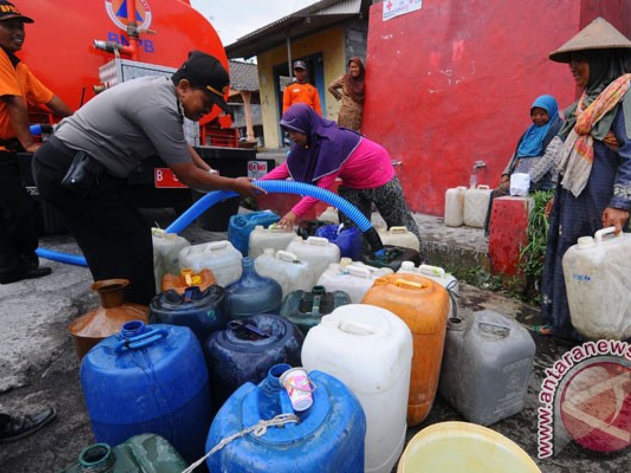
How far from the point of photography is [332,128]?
3.20 metres

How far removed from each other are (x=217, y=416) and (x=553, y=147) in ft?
13.4

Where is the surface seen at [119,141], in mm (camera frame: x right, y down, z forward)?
(-1092, -533, 2117)

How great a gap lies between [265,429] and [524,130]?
484 centimetres

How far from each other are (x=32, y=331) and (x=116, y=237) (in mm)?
986

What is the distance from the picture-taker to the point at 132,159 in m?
2.24

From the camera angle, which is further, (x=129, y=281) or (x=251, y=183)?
(x=251, y=183)

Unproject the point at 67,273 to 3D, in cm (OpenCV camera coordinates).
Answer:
(-234, 35, 359)

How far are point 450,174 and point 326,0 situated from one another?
4.90 metres

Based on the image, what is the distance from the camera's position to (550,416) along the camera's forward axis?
1759 millimetres

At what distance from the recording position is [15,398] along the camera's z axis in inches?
76.7

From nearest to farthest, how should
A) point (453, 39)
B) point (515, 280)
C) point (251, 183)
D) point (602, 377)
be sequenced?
point (602, 377)
point (251, 183)
point (515, 280)
point (453, 39)

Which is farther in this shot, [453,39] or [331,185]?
[453,39]

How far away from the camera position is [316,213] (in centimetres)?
508

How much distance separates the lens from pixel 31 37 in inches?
148

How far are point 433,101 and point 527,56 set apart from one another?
1.29m

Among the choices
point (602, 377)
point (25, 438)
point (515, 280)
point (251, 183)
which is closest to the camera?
point (25, 438)

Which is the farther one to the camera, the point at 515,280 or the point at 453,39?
the point at 453,39

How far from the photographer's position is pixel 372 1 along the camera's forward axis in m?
8.27

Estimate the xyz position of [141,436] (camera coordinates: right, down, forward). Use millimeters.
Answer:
(-511, 587, 1115)

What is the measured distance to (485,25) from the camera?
474 cm

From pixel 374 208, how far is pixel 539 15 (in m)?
3.19

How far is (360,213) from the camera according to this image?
9.28ft
